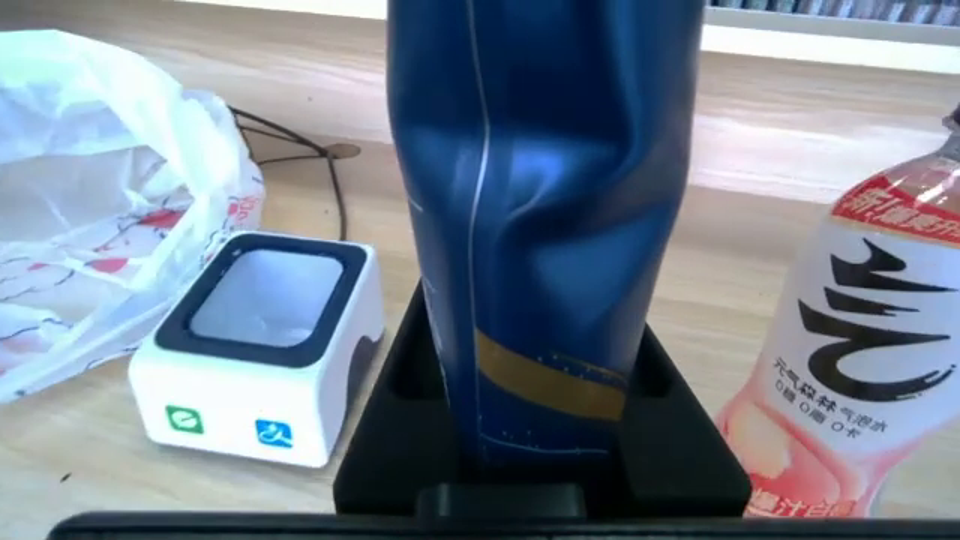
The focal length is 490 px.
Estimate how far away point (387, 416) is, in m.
0.076
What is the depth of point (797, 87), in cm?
43.6
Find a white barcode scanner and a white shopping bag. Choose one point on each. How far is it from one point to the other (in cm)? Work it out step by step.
White barcode scanner: pixel (248, 366), depth ≈ 22.6 cm
White shopping bag: pixel (131, 180), depth ≈ 47.0 cm
Difference in the image plane ≈ 26.3 cm
Depth difference = 47.0 - 22.6 = 24.4 cm
Distance = sqrt(difference in the image plane^2 + depth difference^2) = sqrt(26.3^2 + 24.4^2) = 35.9 cm
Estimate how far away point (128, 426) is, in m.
0.265
